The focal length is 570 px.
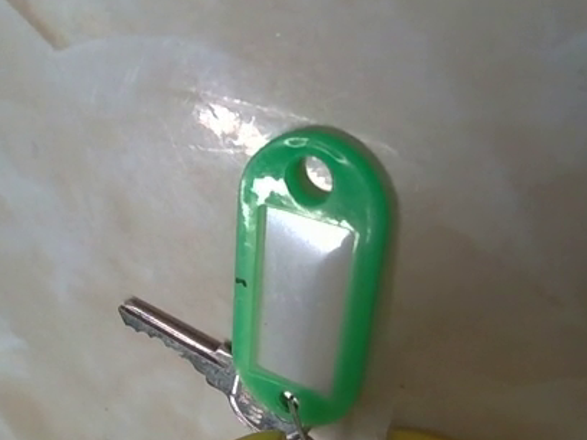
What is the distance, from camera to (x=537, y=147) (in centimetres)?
6.2

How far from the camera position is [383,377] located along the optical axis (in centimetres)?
8.5

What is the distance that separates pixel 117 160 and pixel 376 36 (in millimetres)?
50

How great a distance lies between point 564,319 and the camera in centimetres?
6.8

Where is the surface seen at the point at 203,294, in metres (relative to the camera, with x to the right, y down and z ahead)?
(-0.015, 0.013, 0.098)

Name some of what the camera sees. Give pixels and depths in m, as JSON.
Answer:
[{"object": "key", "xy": [176, 331], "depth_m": 0.104}]

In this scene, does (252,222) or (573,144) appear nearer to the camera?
(573,144)

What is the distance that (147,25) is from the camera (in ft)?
0.27

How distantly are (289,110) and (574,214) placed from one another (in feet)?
0.12

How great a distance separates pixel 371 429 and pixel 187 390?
3.9 cm

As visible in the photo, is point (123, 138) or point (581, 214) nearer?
point (581, 214)

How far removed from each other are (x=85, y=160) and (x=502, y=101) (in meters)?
0.07

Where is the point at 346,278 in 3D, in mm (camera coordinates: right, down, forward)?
(8, 8, 81)

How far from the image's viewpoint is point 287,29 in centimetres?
7.2

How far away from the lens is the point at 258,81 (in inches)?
3.04

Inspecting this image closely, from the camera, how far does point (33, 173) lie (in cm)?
10.8

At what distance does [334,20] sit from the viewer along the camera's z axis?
0.226 ft
